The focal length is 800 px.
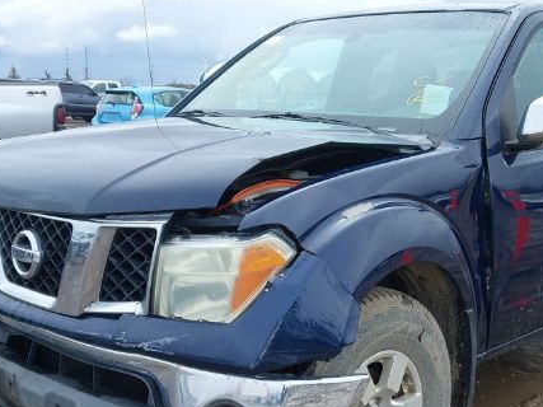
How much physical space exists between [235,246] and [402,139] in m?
0.96

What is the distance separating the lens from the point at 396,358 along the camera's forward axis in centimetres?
257

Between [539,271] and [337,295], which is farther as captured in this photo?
[539,271]

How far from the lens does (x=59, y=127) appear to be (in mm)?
6980

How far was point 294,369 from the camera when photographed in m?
2.24

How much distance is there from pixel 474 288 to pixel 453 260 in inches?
8.9

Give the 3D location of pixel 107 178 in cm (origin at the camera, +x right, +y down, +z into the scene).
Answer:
(-47, -7, 240)

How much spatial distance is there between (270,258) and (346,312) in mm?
269

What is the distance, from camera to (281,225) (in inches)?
87.9

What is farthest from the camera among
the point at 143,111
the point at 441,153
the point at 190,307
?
the point at 143,111

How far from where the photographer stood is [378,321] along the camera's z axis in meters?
2.46

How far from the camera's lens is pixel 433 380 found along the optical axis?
2713 millimetres

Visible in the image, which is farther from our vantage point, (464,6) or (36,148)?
(464,6)

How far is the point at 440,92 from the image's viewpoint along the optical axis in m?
3.14

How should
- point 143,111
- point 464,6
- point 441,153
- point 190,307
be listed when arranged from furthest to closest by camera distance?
1. point 143,111
2. point 464,6
3. point 441,153
4. point 190,307

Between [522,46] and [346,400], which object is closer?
[346,400]

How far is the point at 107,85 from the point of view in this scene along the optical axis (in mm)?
30071

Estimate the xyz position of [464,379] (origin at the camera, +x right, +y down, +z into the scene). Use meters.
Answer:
(0.72, 0.65, 2.89)

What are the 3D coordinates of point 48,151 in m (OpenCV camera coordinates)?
(-0.74, -0.17, 2.82)

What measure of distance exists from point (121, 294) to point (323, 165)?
753 mm

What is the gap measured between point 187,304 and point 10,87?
5118 mm

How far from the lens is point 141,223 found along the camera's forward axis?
90.2 inches

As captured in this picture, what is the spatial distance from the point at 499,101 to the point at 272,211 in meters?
1.27
